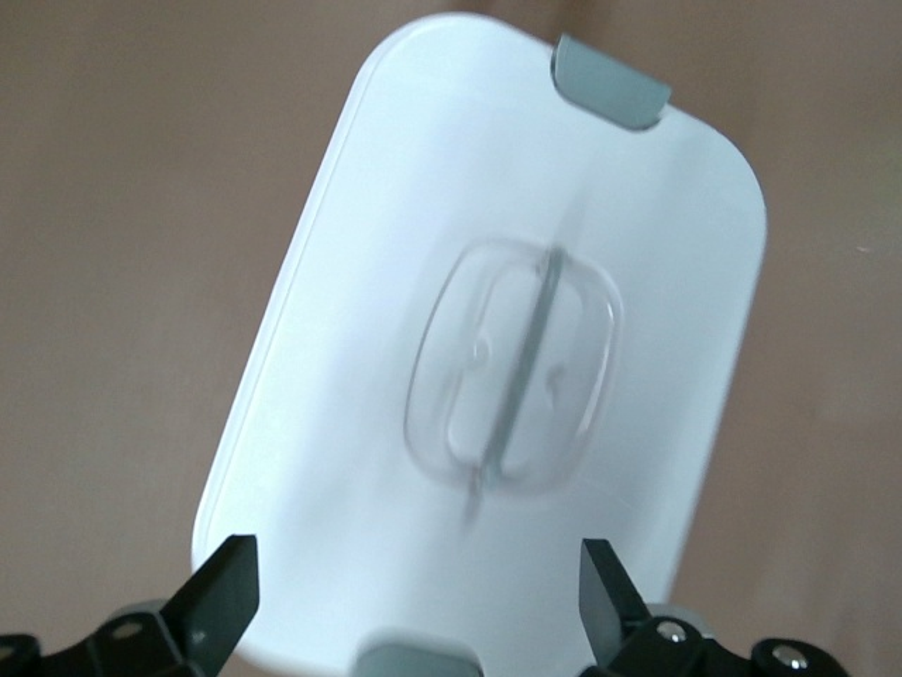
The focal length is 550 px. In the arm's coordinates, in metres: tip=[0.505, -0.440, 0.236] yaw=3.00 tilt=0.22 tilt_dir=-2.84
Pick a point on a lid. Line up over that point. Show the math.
Lid: pixel (423, 212)
Where the gripper would land: (395, 480)
Offset right in the image ≈ 0.015 m
Offset up in the image ≈ 0.124 m
Image right, in the arm's axes = (cos(yaw), sin(yaw)) = (cos(3.00), sin(3.00)) = (-0.990, 0.141)
Image up, in the arm's axes = (-sin(yaw), cos(yaw)) = (-0.141, -0.990)
Move = offset right · image right + offset up · image up = 0.015 · (-0.990, 0.141) + 0.124 · (-0.141, -0.990) = (-0.032, -0.121) m
Goal = tip + move = (0.505, -0.440) + (-0.032, -0.121) = (0.473, -0.561) m
Length of the move = √((-0.032)² + (-0.121)²) = 0.125 m
Lined up before the move (within 0.02 m)? 0.125 ≥ 0.02, so no
